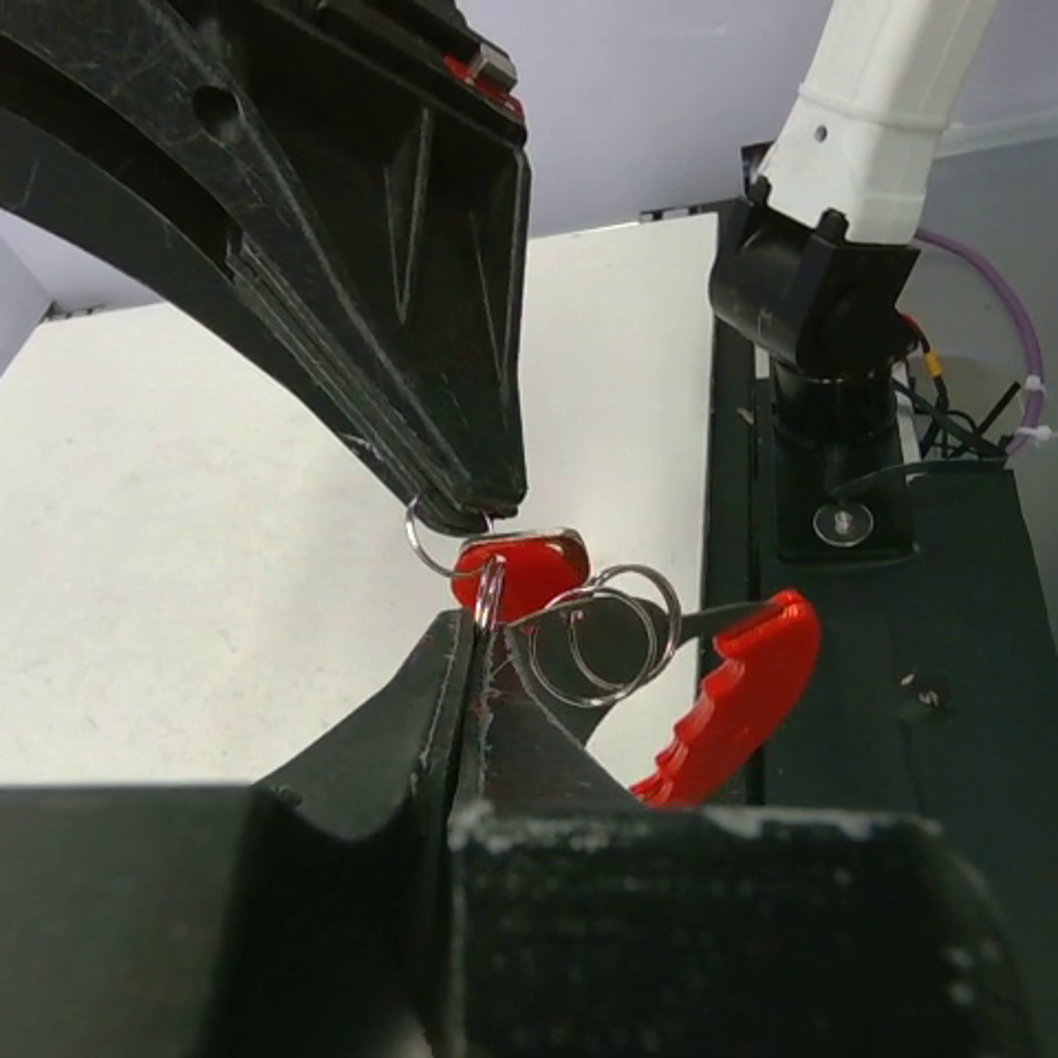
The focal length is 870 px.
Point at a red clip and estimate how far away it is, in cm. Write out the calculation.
Pixel: (547, 567)
Edges: (518, 537), (524, 616)
Apparent size = √((524 - 518)² + (616 - 537)²) = 79 px
Physical size ≈ 1.5 cm
Distance from the camera = focal length · physical size / apparent size = 870 · 1.5 / 79 = 16.5 cm
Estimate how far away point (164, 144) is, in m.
0.145
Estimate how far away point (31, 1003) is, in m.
0.029
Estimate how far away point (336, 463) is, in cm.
62.7
